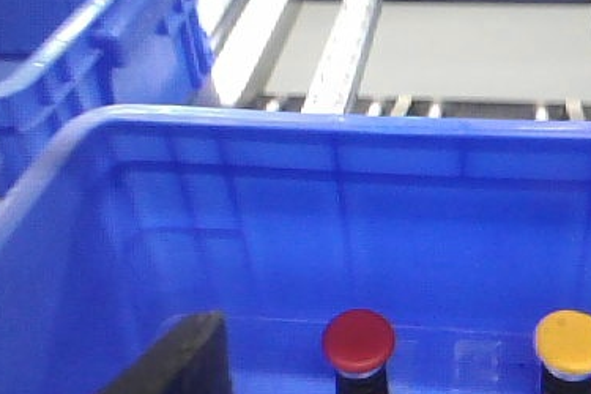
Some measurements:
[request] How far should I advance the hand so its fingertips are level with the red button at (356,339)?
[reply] 25 cm
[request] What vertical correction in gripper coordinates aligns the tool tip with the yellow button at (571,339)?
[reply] Down: 16 cm
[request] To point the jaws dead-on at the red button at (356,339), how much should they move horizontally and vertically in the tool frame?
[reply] Left: 3 cm; down: 17 cm
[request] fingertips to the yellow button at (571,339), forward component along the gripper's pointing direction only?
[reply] 24 cm
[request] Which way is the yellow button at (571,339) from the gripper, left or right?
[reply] Right
